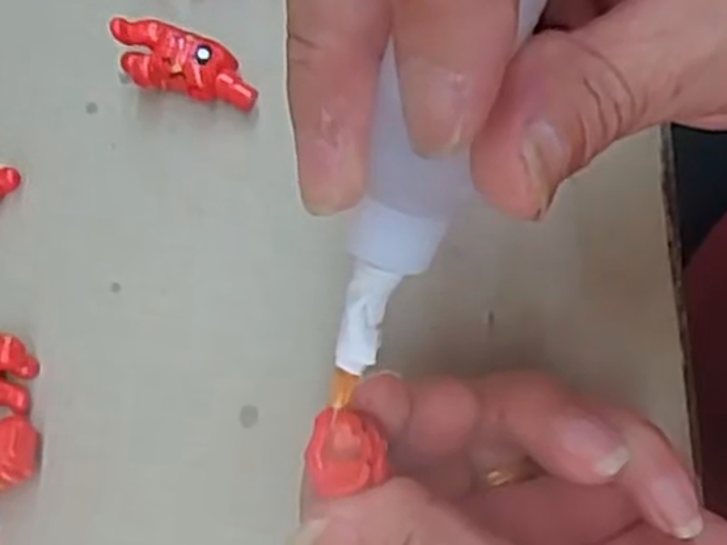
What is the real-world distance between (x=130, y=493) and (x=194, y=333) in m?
0.046

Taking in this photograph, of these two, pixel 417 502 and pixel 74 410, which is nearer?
pixel 417 502

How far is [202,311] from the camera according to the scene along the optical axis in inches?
10.33

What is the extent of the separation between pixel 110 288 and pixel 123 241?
14mm

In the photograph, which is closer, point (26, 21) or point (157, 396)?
point (157, 396)

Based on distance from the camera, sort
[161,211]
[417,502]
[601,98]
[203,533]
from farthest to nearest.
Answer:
[161,211], [203,533], [417,502], [601,98]

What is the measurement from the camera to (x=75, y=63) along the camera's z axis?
0.289 m

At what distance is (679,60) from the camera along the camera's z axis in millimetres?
154

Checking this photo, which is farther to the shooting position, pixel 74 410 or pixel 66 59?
pixel 66 59

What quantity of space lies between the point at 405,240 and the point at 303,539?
0.215 ft

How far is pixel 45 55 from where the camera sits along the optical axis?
0.291 m

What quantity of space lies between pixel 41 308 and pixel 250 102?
0.082 metres

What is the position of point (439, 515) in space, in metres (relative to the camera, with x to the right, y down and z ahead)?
(0.015, 0.049, 0.190)

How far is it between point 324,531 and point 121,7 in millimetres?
179

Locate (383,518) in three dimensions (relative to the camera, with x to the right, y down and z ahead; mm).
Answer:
(4, 49, 189)

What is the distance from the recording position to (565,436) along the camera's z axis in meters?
0.199

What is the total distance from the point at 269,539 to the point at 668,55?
0.152m

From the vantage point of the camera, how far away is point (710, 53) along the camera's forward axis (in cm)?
15.4

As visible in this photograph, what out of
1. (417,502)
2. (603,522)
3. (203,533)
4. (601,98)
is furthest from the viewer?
(203,533)

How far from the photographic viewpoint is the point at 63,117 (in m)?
0.284

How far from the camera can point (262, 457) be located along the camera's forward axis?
248mm

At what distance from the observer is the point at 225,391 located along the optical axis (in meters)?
0.254

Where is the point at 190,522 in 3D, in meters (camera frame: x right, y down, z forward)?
(-0.044, 0.064, 0.243)
